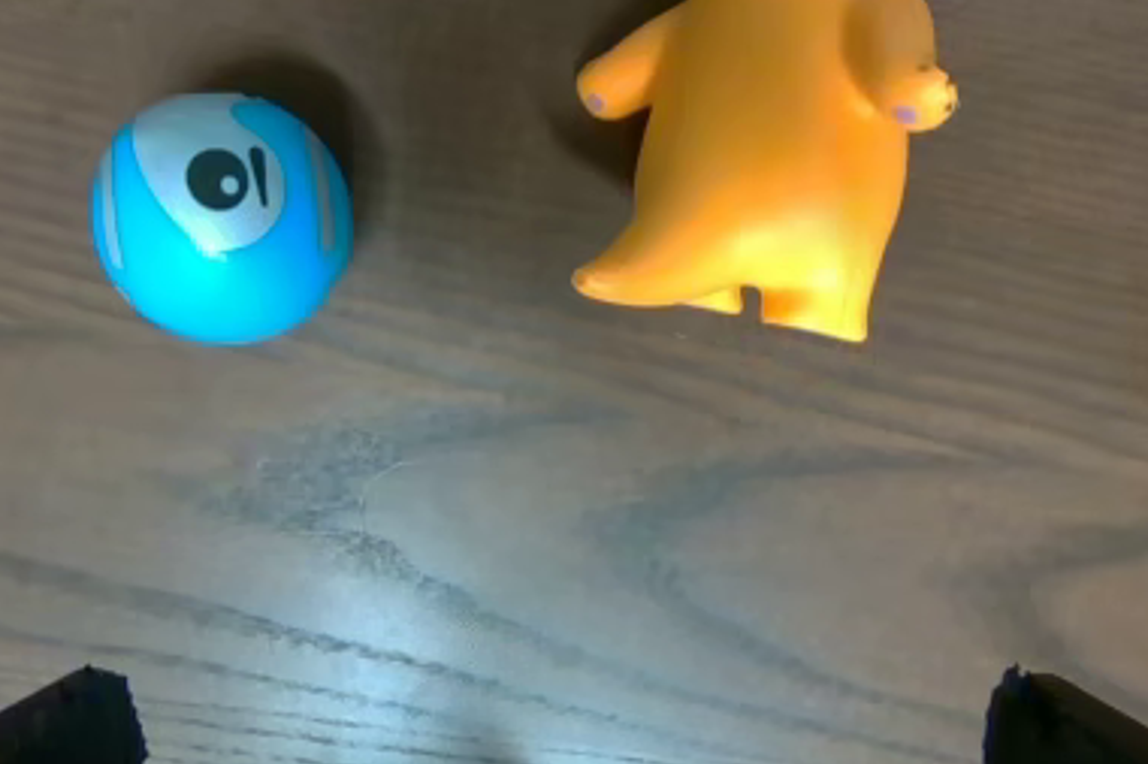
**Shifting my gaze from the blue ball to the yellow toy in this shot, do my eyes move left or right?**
right

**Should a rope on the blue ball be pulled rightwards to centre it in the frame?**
yes

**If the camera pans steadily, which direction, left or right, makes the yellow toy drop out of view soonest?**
left

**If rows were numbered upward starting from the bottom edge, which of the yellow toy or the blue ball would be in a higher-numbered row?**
the yellow toy

